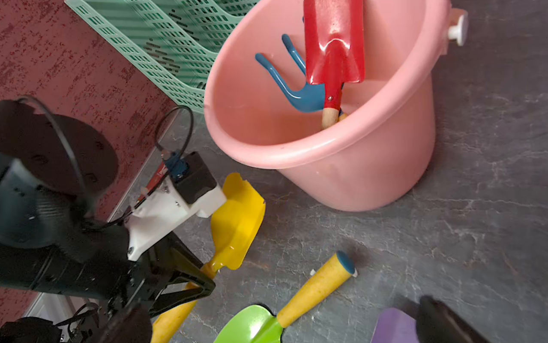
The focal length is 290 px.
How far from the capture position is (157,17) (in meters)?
0.525

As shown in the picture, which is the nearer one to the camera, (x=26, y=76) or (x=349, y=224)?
(x=349, y=224)

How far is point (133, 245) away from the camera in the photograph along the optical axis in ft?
0.801

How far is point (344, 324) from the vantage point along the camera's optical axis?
304 mm

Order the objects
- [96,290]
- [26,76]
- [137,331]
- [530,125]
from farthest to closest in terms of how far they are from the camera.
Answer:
[26,76], [530,125], [96,290], [137,331]

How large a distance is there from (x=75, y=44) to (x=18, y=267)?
0.538 m

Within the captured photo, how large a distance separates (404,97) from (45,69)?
2.182ft

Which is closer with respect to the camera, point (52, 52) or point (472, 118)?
point (472, 118)

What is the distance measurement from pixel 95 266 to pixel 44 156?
0.097 metres

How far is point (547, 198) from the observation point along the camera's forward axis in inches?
10.06

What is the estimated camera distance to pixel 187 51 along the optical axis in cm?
58.4

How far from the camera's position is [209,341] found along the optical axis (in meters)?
0.378

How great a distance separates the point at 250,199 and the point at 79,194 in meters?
0.167

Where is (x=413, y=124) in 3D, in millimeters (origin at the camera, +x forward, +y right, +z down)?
(225, 111, -35)

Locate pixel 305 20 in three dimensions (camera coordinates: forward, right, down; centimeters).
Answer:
(30.7, 3.5, -15.4)

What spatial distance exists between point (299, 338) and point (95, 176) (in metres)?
0.256

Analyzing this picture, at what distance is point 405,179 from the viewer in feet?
0.910

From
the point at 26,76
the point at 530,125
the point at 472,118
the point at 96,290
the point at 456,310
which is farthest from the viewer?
the point at 26,76

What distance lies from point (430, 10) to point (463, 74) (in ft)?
0.697

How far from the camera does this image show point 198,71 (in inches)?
25.83

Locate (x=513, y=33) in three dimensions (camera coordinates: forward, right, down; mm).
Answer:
(334, 289, -156)

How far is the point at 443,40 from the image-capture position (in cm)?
17.2

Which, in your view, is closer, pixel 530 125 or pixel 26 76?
pixel 530 125
